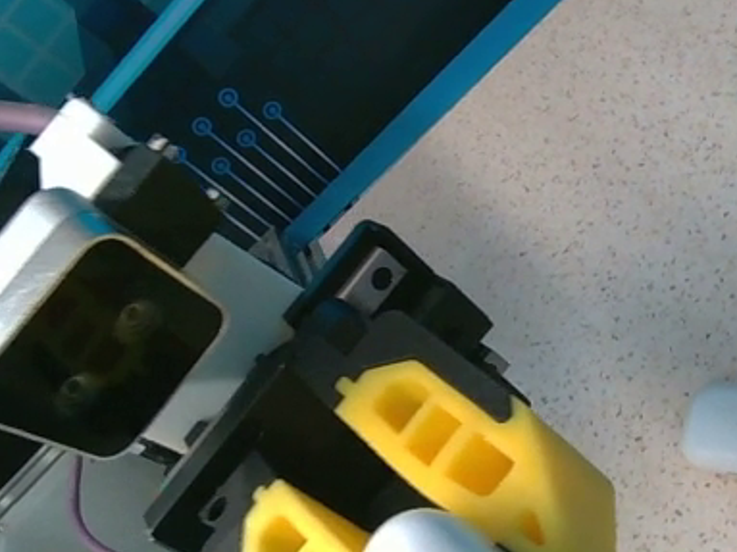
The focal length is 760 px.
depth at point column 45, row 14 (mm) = 637
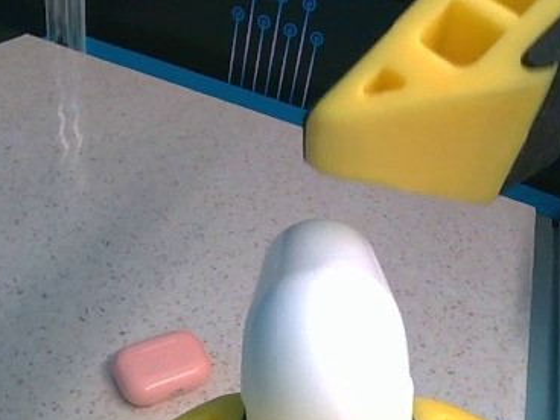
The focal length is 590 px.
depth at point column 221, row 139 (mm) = 677
